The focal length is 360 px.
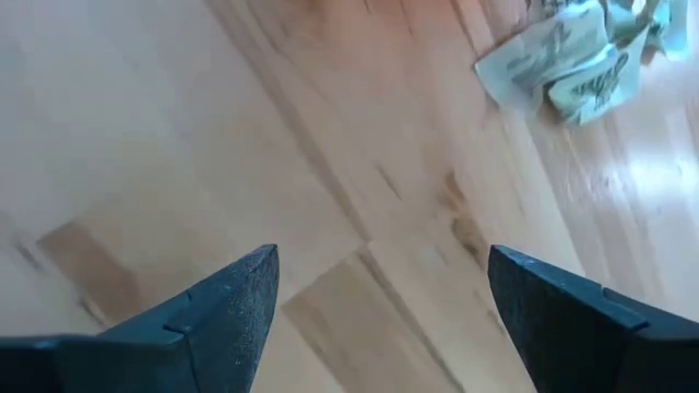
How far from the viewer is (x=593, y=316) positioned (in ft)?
0.22

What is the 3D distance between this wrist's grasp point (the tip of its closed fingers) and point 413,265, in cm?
4.4

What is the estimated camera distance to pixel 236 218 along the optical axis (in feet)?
0.40

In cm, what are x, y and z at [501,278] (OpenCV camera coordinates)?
(4.1, 2.3, 9.8)

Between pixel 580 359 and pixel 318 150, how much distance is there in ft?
0.32

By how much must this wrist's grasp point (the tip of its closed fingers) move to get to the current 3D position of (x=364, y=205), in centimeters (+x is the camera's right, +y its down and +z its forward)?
(-0.7, -1.5, 2.9)

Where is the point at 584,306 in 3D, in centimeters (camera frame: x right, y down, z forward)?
(4.5, 2.1, 6.8)

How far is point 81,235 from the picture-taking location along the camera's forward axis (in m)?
0.11

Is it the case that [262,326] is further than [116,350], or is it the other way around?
[262,326]

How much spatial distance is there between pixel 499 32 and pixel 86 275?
177mm

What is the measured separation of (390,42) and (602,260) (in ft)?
0.54

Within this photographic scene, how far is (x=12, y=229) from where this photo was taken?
0.328 feet

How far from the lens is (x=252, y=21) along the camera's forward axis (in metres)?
0.12

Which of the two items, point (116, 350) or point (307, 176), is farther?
point (307, 176)

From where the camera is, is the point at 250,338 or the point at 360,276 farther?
the point at 360,276

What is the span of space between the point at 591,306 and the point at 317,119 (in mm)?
97

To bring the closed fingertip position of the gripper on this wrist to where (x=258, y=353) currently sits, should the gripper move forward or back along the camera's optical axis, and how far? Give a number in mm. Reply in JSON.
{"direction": "back", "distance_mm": 20}

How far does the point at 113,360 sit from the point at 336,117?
0.336 feet

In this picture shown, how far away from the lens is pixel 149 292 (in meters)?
0.12

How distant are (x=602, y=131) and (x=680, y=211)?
90 millimetres

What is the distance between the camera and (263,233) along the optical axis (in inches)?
4.94

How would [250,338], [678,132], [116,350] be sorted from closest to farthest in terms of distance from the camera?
[116,350]
[250,338]
[678,132]

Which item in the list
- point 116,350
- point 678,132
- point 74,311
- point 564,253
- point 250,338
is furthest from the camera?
point 678,132

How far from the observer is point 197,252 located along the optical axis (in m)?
0.12

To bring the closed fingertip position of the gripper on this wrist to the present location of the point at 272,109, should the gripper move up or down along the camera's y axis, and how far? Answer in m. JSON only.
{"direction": "up", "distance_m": 0.049}

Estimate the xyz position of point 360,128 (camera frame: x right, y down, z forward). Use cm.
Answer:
(0.2, -2.6, 13.3)

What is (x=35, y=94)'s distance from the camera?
9.8 centimetres
